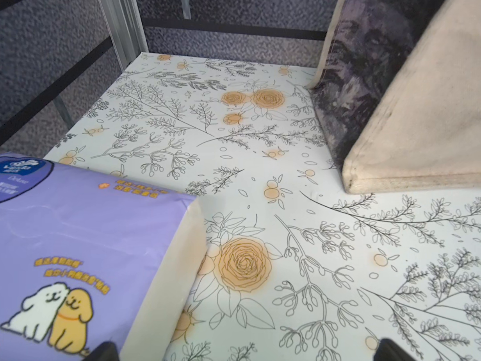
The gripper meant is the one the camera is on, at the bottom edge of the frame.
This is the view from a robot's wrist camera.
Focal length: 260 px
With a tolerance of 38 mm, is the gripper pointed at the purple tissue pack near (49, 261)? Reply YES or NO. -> NO.
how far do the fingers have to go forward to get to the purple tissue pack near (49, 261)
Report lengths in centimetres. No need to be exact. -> 3 cm.
